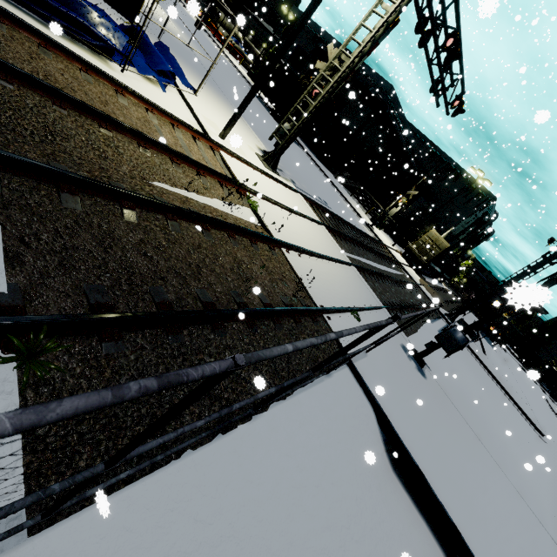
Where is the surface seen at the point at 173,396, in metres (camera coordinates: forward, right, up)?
(2.83, -1.06, -1.20)

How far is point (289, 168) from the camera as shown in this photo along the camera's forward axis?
1773 centimetres

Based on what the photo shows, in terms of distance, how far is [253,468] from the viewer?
9.91 feet

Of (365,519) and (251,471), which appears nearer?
(251,471)

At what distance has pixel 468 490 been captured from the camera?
5.95 meters

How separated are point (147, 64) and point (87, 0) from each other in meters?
4.06

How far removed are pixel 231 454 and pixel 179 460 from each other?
0.59m

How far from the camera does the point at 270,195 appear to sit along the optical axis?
975 centimetres

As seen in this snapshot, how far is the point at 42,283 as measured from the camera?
103 inches

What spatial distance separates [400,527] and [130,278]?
18.2ft

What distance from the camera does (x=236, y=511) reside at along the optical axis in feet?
8.64

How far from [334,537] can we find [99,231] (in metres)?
4.63

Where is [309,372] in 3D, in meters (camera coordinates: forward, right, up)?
(2.96, 0.33, -1.00)

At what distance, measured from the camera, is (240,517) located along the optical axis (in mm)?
2629

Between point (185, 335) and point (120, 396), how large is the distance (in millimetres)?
2903

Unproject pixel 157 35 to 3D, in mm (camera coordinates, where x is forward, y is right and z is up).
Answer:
(14000, -6103, 12228)

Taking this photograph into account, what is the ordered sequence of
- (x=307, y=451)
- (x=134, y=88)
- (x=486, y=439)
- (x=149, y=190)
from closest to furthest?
(x=307, y=451) < (x=149, y=190) < (x=134, y=88) < (x=486, y=439)

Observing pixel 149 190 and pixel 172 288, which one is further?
pixel 149 190

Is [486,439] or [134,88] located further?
[486,439]

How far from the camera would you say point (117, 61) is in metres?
8.08

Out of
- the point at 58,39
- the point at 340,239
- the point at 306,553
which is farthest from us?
the point at 340,239

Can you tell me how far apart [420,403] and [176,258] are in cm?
571

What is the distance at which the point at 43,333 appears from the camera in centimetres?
220
